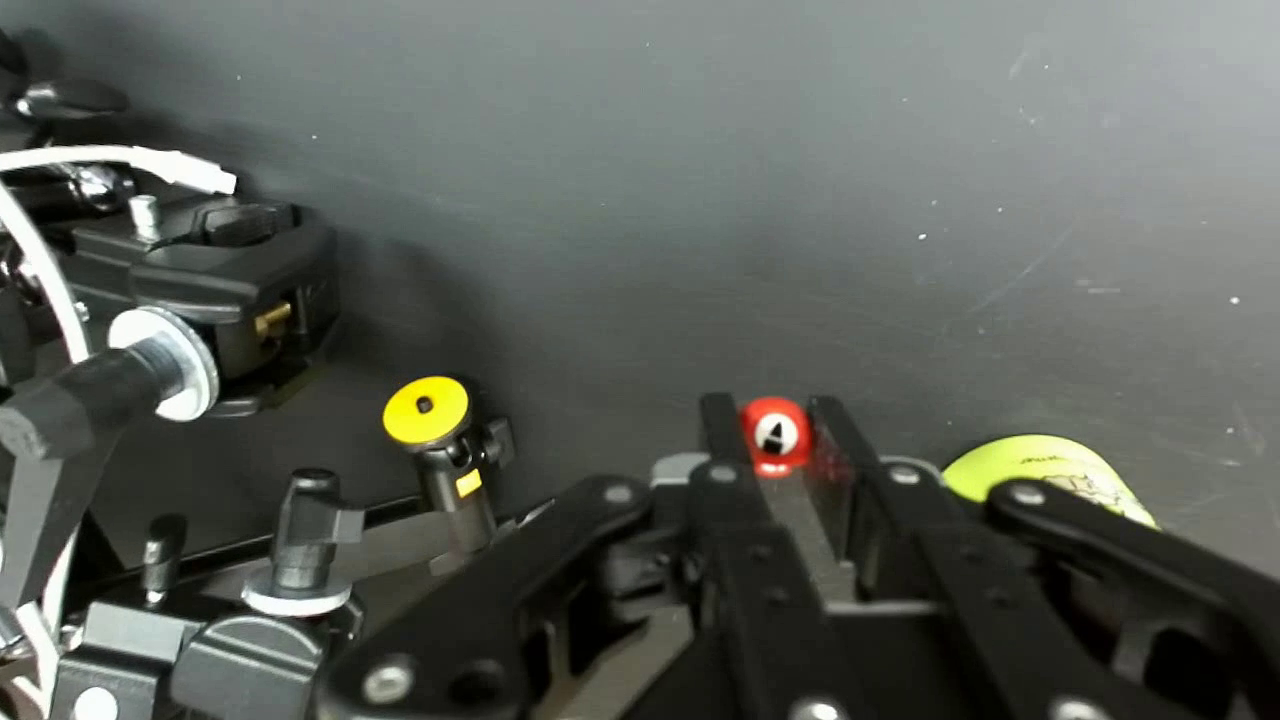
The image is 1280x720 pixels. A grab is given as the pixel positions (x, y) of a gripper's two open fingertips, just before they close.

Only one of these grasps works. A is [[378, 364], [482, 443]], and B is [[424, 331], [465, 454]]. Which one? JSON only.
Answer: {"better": "B", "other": "blocked"}

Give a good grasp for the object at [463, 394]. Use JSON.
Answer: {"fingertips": [[419, 330], [455, 457]]}

